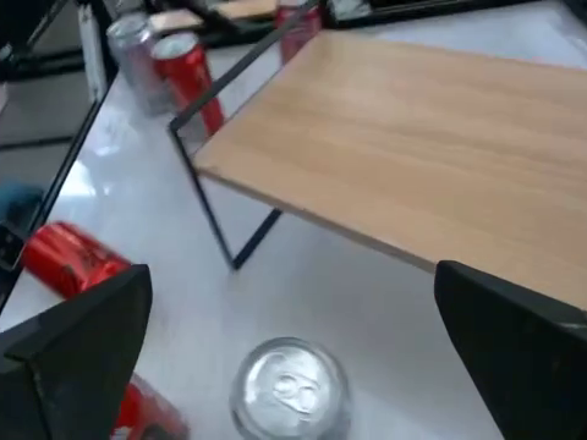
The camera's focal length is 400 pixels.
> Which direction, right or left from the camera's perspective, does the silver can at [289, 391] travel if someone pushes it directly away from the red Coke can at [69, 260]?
right
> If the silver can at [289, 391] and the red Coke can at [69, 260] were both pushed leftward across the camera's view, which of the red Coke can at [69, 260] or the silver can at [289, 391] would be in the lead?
the red Coke can
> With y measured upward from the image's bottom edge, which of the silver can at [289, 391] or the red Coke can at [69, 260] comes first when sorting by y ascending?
the silver can
